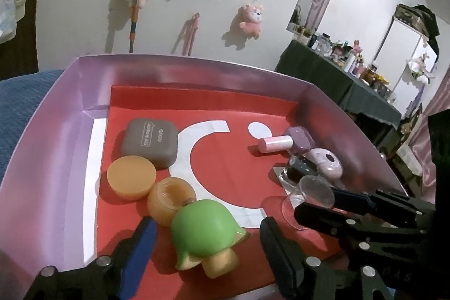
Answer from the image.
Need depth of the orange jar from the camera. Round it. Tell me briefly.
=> Its depth is about 5 inches.
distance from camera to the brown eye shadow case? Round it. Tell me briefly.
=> Looks like 6 inches.
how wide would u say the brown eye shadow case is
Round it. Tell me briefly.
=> It's about 2 inches across.
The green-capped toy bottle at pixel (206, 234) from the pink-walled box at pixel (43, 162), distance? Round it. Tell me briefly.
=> Roughly 5 inches.
